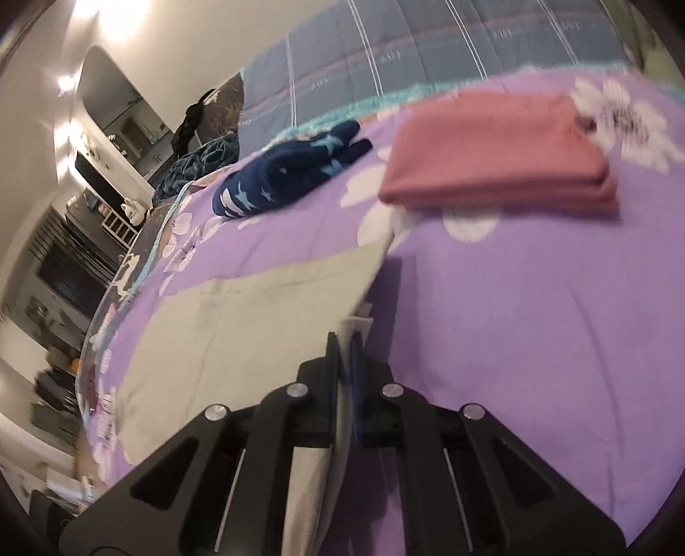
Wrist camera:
(1) Give the depth of the spot at [309, 301] relative to the camera. Give it in centimetres.
Solution: 20.7
(2) Give the depth of the spot at [453, 459] relative to the camera. Give it in centimetres.
Solution: 6.0
(3) Give the depth of the spot at [284, 122] relative to the camera. Give it in centimetres.
Solution: 79.6
(4) Give the depth of the spot at [181, 115] relative to the camera. Give it in centimetres.
Solution: 133.2
